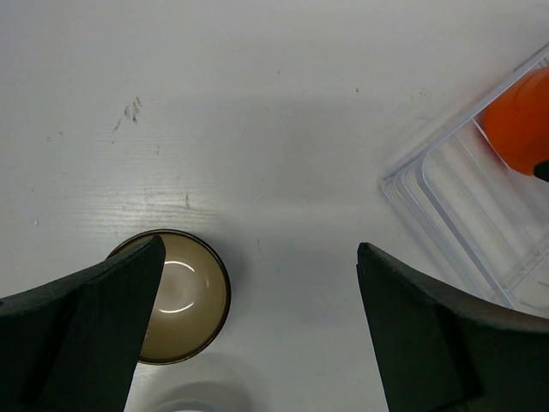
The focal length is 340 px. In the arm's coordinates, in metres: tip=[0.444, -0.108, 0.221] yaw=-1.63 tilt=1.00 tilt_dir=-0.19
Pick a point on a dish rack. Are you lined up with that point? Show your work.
Dish rack: pixel (477, 214)
Going straight down, the gripper lands at: (230, 245)
Offset right in the image ≈ 0.295 m
Offset up in the image ≈ 0.039 m
Image right, in the arm's axes = (cos(yaw), sin(yaw)) = (cos(-1.63), sin(-1.63)) = (-0.059, -0.998)
Image up, in the arm's axes = (-sin(yaw), cos(yaw)) = (0.998, -0.059)
Move = offset right × image right + offset up × image up = 0.295 × (-0.059, -0.998) + 0.039 × (0.998, -0.059) = (0.022, -0.297) m
New position = tip + move = (0.444, -0.108) + (0.022, -0.297) = (0.466, -0.405) m
Length of the move = √(0.022² + (-0.297)²) = 0.298 m
Lined up (within 0.02 m)? 0.298 ≥ 0.02, so no
